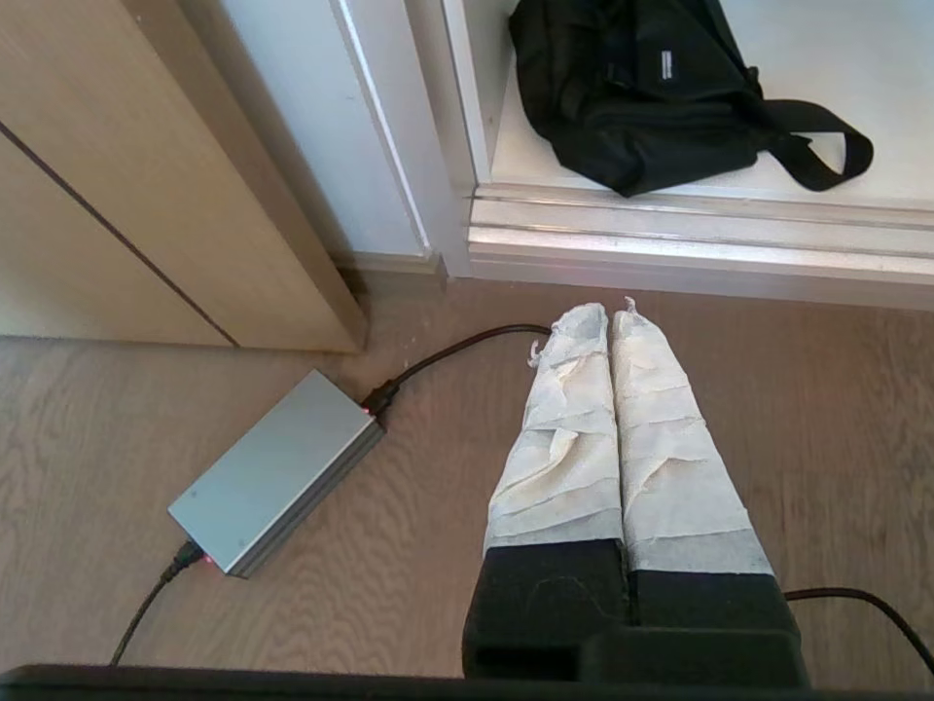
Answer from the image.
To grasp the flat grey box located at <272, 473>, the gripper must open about 11.3 cm.
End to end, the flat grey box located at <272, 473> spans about 21.7 cm.
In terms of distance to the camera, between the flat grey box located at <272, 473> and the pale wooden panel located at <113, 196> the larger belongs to the flat grey box.
